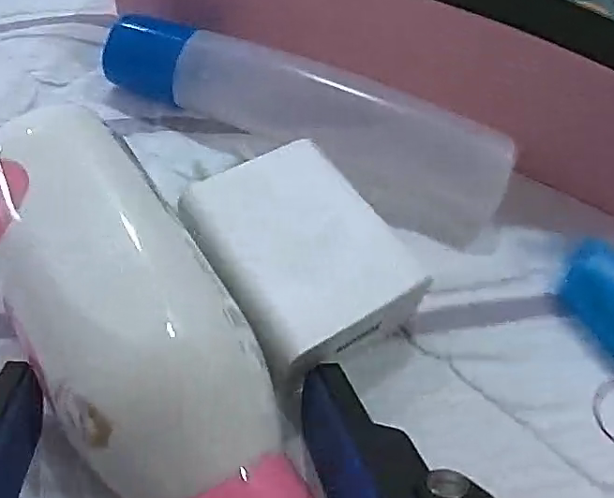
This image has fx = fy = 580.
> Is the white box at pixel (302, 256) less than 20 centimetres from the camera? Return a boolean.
true
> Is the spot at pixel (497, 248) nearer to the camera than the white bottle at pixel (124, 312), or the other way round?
The white bottle at pixel (124, 312) sits closer.
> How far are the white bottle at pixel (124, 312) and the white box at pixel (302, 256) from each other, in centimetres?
Somewhere around 4.4 centimetres.
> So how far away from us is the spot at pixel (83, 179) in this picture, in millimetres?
It's roughly 98 millimetres from the lens.
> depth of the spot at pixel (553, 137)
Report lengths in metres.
I'd estimate 0.156 metres.
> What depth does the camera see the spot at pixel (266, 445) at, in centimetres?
Its depth is about 9.6 centimetres.
